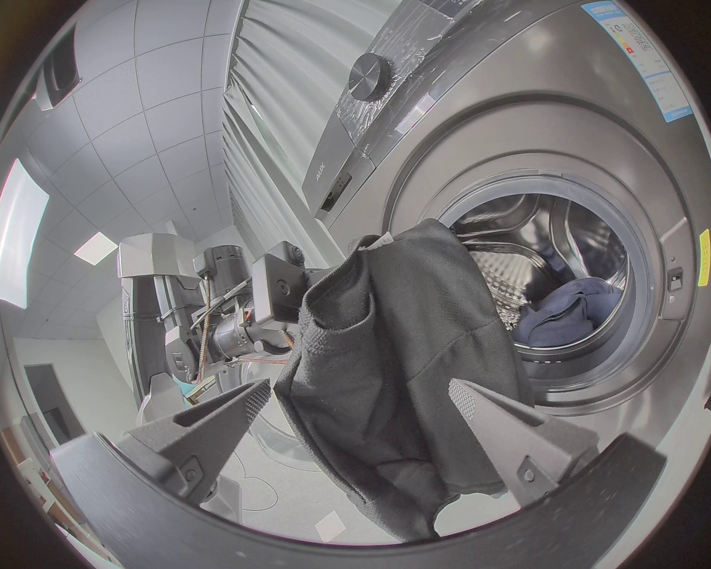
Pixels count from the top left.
Prompt: which of point (371, 113) and point (258, 161) does the camera see from farther away
Options: point (258, 161) | point (371, 113)
Response: point (258, 161)

Prompt: please estimate depth for point (409, 169)
Options: 6.1 cm | 21.1 cm | 11.4 cm
Response: 21.1 cm

Prompt: What is the depth value of point (410, 238)?
Options: 24.3 cm | 13.8 cm
Response: 13.8 cm

Prompt: Say how far point (243, 369) is from point (371, 113).
Options: 46.2 cm | 31.4 cm
Response: 46.2 cm

Prompt: Less than 50 cm from the camera: is that where point (243, 369) is?
Options: No | Yes
Response: Yes

Prompt: how far is point (409, 169) from point (190, 214) in real life
Options: 389.6 cm | 221.6 cm
Response: 389.6 cm

Prompt: Report the point-to-point distance between point (410, 238) and point (258, 161).
Options: 181.3 cm | 296.4 cm
Response: 181.3 cm

Prompt: Which sits further from the lens, point (190, 214) or point (180, 320)?
Options: point (190, 214) | point (180, 320)
Response: point (190, 214)

